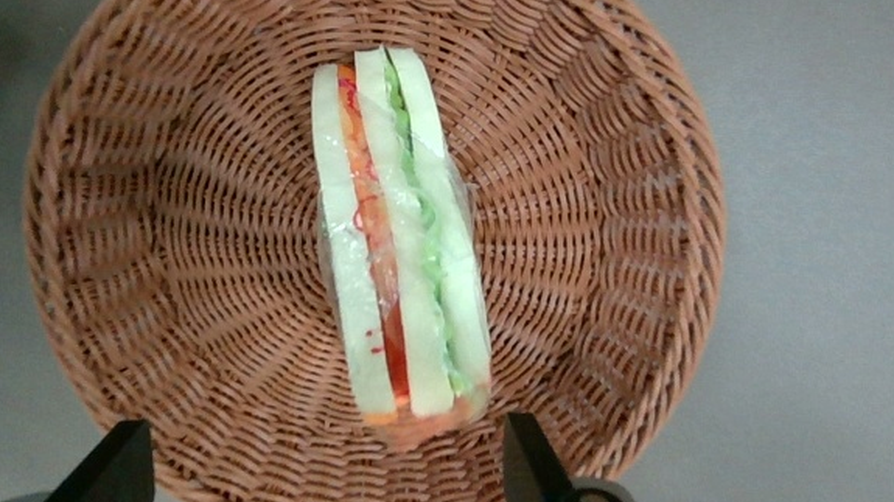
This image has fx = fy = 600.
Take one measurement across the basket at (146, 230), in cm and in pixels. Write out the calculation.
True size ~ 29.1 cm
Edges: (76, 389), (671, 51)
Size in the image = sqrt((671 - 76)**2 + (389 - 51)**2) = 684 px
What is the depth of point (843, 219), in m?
0.29
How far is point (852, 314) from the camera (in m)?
0.30
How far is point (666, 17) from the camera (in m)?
0.28
